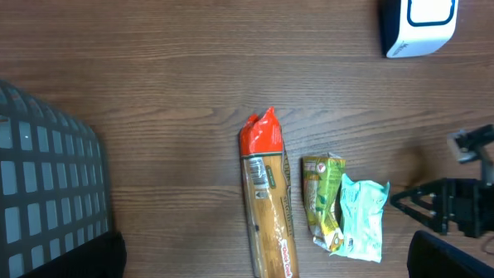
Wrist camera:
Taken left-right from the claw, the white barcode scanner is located 23.0 cm right.
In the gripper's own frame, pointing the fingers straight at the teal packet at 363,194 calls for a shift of 15.2 cm right and 16.8 cm down.
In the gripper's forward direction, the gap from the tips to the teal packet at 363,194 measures 26.8 cm.
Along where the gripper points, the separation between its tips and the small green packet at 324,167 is 25.8 cm.
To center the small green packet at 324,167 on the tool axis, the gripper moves 8.5 cm right and 11.5 cm down.
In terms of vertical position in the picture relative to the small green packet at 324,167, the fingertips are further down.
